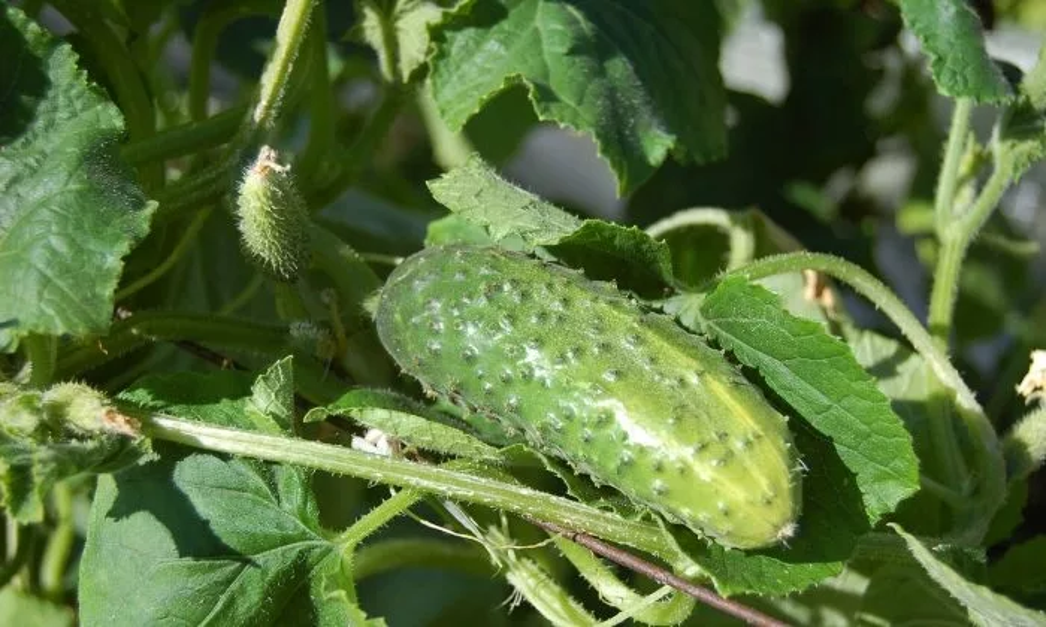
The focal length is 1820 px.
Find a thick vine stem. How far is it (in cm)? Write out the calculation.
Position in the image: (413, 481)
Edge pixels: (139, 418), (673, 548)
Size in the image = √((673 - 139)² + (548 - 418)²) = 550 px
Actual size ≈ 11.8 cm
Distance from the camera = focal length · actual size / size in the image = 1820 · 11.8 / 550 = 39.0 cm
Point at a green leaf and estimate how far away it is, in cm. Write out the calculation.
Position in the image: (818, 388)
Edge pixels: (719, 284), (916, 490)
Size in the image = √((916 - 719)² + (490 - 284)²) = 285 px
Actual size ≈ 6.2 cm
Distance from the camera = focal length · actual size / size in the image = 1820 · 6.2 / 285 = 39.6 cm
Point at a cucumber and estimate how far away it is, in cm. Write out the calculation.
Position in the image: (595, 387)
Edge pixels: (392, 273), (798, 500)
Size in the image = √((798 - 392)² + (500 - 273)²) = 465 px
Actual size ≈ 9.9 cm
Distance from the camera = focal length · actual size / size in the image = 1820 · 9.9 / 465 = 38.7 cm
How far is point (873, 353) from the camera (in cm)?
50.4
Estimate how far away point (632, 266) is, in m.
0.434
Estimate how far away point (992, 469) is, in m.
0.445
